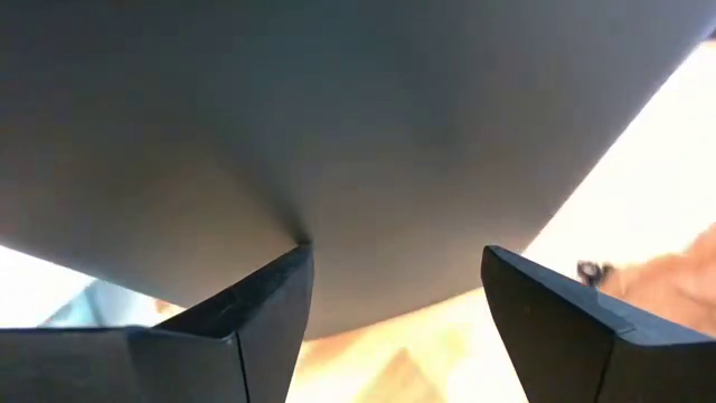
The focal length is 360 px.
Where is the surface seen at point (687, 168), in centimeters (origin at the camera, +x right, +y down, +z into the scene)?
(23.3, -2.6, 25.6)

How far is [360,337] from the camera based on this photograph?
22.2cm

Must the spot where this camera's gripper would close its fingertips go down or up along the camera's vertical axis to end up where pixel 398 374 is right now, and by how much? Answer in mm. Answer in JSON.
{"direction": "down", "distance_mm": 79}

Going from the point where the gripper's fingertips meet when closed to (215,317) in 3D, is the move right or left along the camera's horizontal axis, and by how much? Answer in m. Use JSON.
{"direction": "left", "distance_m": 0.036}

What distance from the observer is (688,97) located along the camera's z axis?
0.29 meters

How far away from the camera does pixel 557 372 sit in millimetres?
71

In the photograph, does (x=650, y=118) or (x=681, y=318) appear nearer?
(x=681, y=318)

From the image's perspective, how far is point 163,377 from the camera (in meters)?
0.04

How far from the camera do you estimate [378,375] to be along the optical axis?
0.21m

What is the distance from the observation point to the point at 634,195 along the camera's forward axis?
25.0 centimetres

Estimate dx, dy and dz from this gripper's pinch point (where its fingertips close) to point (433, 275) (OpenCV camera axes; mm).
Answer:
(26, 16, 70)

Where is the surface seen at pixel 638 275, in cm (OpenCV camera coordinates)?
(17.0, 4.3, 21.9)

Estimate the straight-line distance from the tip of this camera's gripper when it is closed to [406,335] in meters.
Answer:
0.13

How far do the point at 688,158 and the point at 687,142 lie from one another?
0.051ft

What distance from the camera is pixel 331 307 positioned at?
17.8 centimetres

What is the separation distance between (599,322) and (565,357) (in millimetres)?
11

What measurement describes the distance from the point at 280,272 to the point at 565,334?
0.206 ft

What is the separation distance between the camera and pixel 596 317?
6.4 centimetres

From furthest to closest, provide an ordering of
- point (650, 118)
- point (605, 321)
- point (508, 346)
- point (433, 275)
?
point (650, 118)
point (433, 275)
point (508, 346)
point (605, 321)

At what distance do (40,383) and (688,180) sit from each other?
340 mm

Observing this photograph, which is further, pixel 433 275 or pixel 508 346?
pixel 433 275

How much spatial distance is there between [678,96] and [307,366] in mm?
353

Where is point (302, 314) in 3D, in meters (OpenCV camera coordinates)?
(-0.017, 0.031, 0.104)

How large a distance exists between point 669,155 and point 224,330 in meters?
0.33

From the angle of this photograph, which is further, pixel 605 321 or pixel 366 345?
pixel 366 345

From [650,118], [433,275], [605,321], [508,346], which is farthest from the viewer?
[650,118]

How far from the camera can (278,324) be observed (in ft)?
0.27
